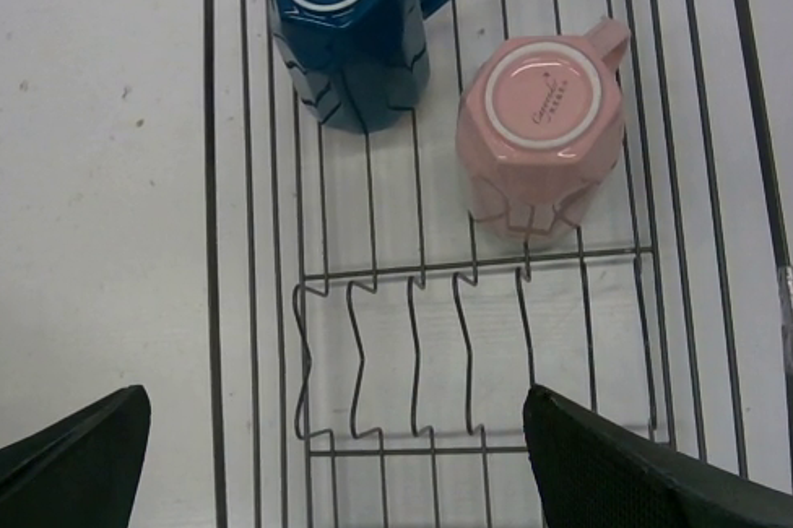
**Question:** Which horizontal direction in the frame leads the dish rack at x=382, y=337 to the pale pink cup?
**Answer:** right

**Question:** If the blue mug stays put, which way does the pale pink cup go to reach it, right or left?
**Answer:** left

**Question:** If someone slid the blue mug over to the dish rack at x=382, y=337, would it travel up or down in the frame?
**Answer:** down

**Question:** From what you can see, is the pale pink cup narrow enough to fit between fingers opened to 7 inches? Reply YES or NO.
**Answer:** YES

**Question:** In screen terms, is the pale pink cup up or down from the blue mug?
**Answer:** down

